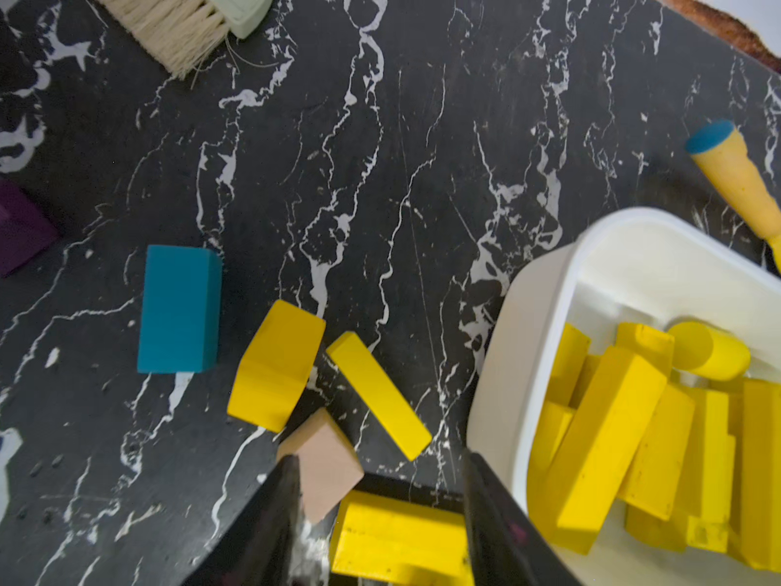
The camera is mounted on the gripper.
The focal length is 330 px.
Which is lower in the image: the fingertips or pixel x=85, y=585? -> Pixel x=85, y=585
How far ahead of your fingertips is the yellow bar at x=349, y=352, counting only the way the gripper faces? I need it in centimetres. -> 5.8 centimetres
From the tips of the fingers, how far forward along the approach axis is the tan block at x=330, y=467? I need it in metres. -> 0.031 metres
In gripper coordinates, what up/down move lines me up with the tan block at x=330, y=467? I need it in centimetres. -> Down 4.1 centimetres
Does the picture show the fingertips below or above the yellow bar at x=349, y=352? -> Below
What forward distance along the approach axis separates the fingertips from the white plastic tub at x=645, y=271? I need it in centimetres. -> 10.1 centimetres
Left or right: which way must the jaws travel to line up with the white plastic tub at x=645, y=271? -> Right
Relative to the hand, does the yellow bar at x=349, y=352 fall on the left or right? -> Left
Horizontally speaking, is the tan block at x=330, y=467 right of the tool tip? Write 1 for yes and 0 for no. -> 0
